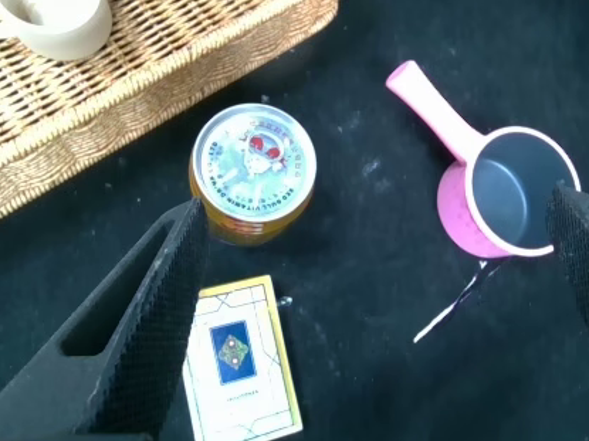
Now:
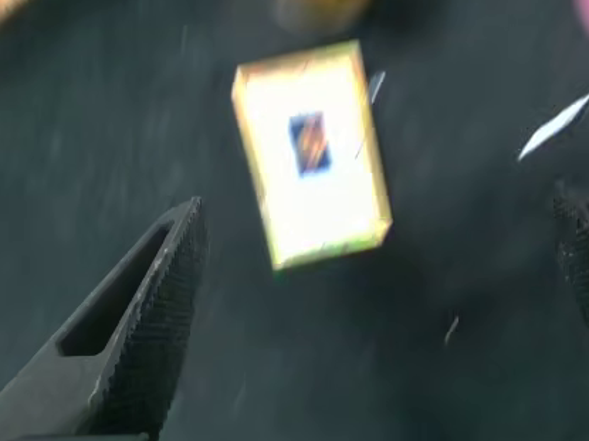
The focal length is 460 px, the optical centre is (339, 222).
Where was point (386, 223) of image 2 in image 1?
[298, 427]
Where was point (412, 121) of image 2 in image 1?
[319, 330]
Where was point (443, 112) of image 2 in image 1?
[344, 322]
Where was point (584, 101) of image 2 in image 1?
[452, 306]
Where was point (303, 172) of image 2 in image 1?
[225, 382]
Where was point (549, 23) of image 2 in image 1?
[418, 250]
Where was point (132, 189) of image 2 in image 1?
hidden
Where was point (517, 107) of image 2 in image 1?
[402, 314]
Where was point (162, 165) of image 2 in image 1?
hidden
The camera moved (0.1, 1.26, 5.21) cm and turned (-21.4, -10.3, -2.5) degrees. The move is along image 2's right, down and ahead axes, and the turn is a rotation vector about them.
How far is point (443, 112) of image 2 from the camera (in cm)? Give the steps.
Same point in image 1: (344, 322)
Lens distortion: small
Without the rotation = (344, 322) rotated by (21.4, 10.3, 2.5) degrees = (428, 150)
Shift in y = 150 - 112 = 38 px
Pixels from centre = 150 - 222 = -72 px
Depth = (focal length * move down - pixels from centre * move ahead) / shift = (460 * 1.26 - (-72) * 5.21) / 38 = (579.6 - (-375.12)) / 38 = 954.72 / 38 = 25.1 cm
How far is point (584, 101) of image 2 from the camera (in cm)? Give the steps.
Same point in image 1: (452, 306)
Lens distortion: small
Without the rotation = (452, 306) rotated by (21.4, 10.3, 2.5) degrees = (545, 139)
Shift in x = 545 - 584 = -39 px
Pixels from centre = 545 - 339 = 206 px
Depth = (focal length * move right - pixels from centre * move ahead) / shift = (460 * 0.1 - 206 * 5.21) / (-39) = (46 - 1073.26) / (-39) = -1027.26 / (-39) = 26.3 cm
